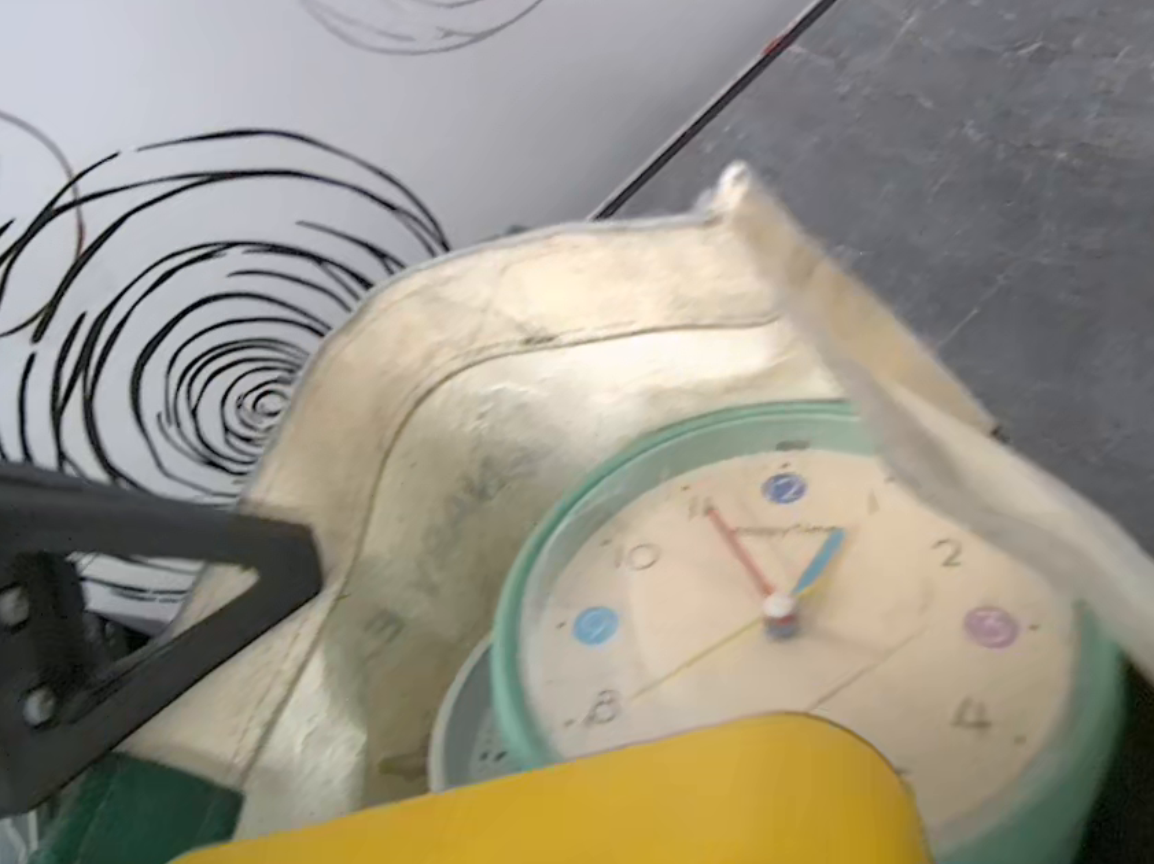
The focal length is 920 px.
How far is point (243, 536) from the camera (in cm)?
21.1
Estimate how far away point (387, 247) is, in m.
0.55
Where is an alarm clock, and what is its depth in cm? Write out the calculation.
Location: (733, 576)
Opposite edges: (520, 553), (1116, 737)
Span in the image = √((1116 − 520)² + (737 − 553)²) = 624 px
Physical span ≈ 12.0 cm
Depth = focal length × physical span ÷ span in the image = 920 × 12.0 ÷ 624 = 17.7 cm
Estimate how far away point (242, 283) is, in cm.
52.5
